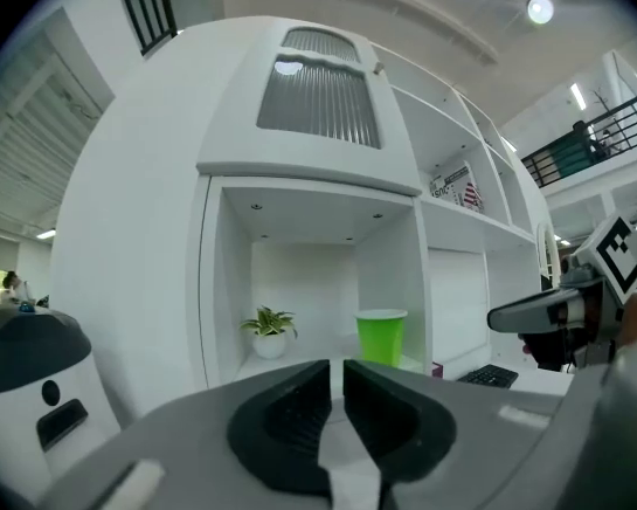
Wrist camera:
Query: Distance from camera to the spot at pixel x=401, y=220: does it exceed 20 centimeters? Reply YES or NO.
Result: YES
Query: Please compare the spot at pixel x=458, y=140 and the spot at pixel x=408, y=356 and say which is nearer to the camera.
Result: The spot at pixel x=408, y=356
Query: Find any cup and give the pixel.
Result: x=380, y=337
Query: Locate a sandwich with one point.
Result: Not in this picture
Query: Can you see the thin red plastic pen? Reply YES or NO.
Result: NO
